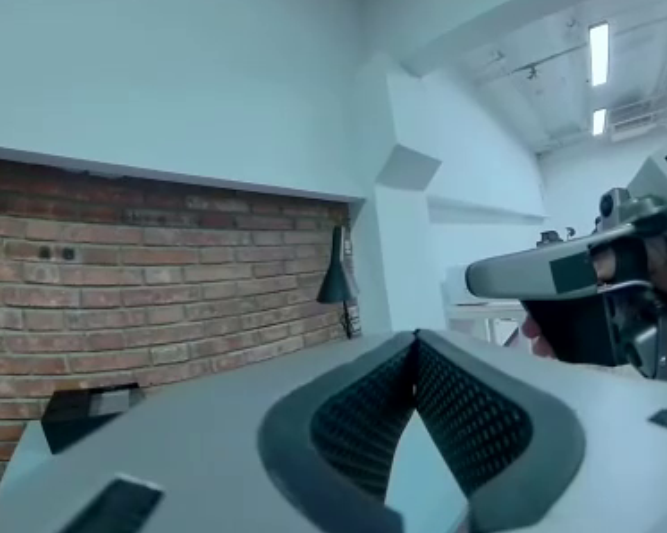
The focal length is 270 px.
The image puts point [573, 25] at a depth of 122 cm.
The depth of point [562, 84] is 211 cm.
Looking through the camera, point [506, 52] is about 178 cm away.
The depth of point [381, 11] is 109 cm.
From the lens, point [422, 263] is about 130 cm away.
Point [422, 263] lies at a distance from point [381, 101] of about 81 cm.
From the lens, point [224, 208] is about 94 cm away.
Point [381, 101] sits 104 cm from the camera.
